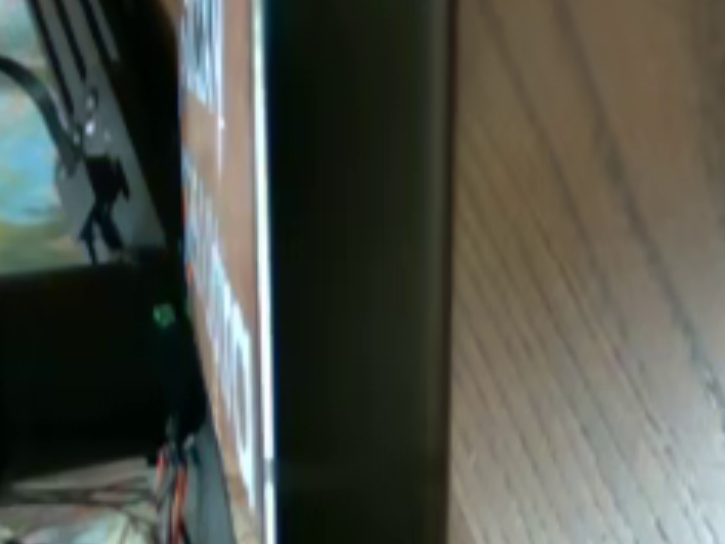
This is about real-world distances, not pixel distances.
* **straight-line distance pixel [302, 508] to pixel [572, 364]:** 15.5 centimetres
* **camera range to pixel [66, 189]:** 35.7 centimetres
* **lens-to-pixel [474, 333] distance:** 23.4 centimetres
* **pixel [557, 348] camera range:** 21.4 centimetres
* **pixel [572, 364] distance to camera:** 21.1 centimetres
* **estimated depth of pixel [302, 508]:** 6.3 centimetres
